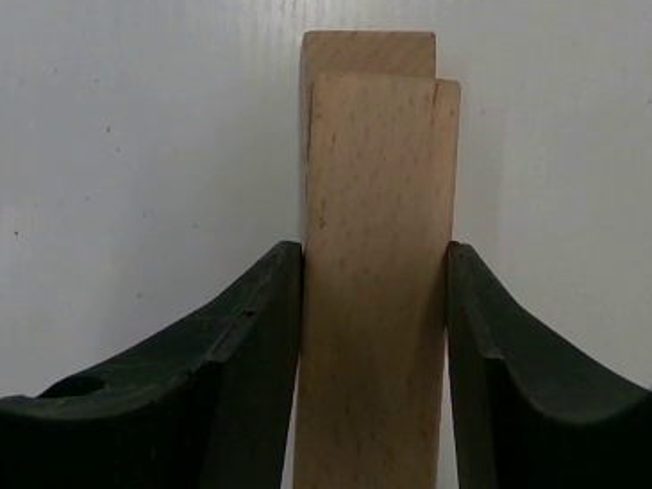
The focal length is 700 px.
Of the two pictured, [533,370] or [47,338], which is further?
[47,338]

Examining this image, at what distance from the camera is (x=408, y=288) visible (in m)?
0.145

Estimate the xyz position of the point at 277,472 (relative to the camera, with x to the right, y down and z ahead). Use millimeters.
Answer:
(-8, 38, 124)

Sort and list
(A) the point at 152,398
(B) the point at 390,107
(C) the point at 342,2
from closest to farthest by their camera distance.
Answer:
(A) the point at 152,398 < (B) the point at 390,107 < (C) the point at 342,2

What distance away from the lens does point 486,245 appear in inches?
7.62

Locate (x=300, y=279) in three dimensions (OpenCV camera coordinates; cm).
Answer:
(-0.5, 0.7, 14.5)

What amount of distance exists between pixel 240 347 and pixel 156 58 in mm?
109

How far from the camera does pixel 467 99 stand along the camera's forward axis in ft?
0.604

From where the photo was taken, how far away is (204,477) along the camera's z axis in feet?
0.262

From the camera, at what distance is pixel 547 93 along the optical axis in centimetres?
18.5

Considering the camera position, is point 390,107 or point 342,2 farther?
point 342,2

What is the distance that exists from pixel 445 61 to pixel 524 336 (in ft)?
0.354

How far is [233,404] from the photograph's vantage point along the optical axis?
92 millimetres

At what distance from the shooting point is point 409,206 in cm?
14.2

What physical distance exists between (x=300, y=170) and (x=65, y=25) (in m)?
0.068

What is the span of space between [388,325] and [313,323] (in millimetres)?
15

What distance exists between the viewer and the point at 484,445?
8.0 centimetres

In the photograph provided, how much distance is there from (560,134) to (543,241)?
0.031 m

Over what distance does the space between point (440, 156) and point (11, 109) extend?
0.359 ft

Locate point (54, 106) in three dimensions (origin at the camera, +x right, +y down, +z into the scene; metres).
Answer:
(-0.067, -0.035, 0.180)

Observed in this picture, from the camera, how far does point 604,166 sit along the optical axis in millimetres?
190

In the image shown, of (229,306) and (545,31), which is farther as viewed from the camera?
(545,31)

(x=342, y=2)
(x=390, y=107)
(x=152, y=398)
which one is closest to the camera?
(x=152, y=398)
